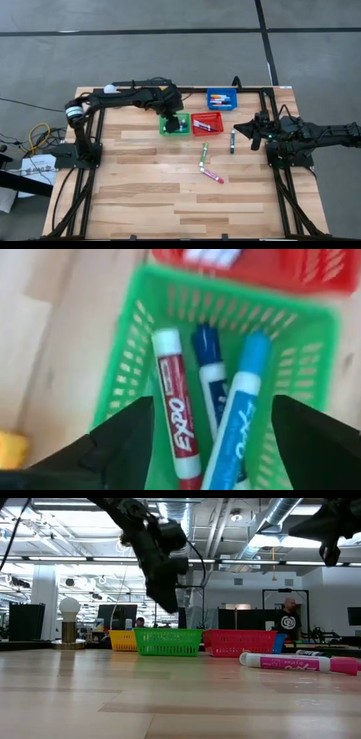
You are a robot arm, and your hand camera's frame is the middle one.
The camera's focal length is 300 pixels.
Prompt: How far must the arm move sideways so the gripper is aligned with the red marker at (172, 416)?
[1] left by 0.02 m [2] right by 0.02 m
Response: 1

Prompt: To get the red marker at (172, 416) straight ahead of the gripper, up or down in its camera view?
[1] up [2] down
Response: 2

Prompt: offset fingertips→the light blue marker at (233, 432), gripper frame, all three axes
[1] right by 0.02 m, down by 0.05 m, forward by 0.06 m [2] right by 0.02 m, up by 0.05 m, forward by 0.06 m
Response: 1

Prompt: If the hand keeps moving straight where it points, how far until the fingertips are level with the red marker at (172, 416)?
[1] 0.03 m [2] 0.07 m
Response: 2

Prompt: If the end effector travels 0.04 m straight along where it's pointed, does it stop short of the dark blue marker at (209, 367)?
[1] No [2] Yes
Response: 2

